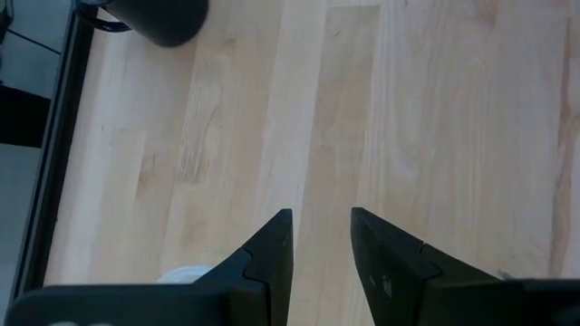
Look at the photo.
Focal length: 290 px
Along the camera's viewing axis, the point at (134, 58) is 341 mm out.
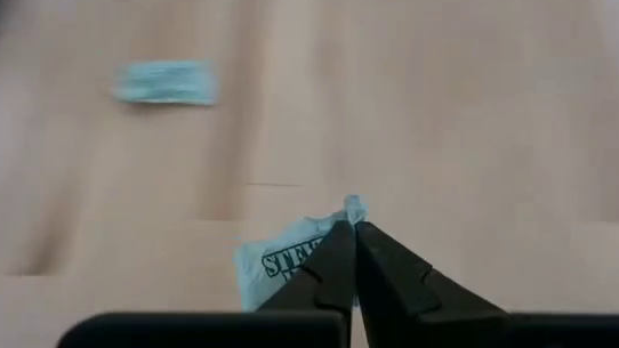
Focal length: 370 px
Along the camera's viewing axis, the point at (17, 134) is 229 mm out.
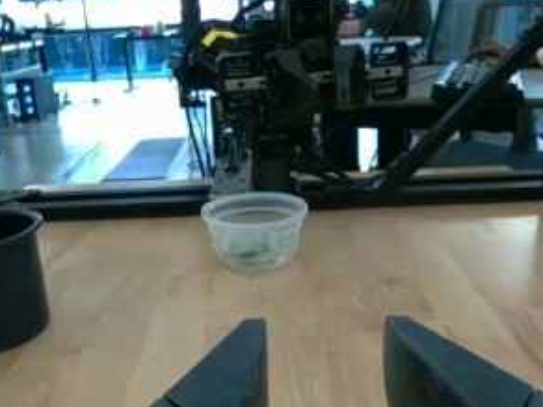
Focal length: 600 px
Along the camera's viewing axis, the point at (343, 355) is 435 mm out.
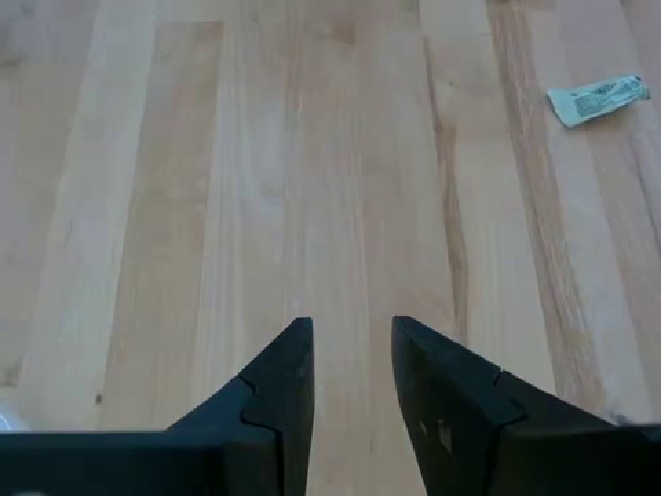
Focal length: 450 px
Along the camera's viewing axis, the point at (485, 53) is 306 mm out.
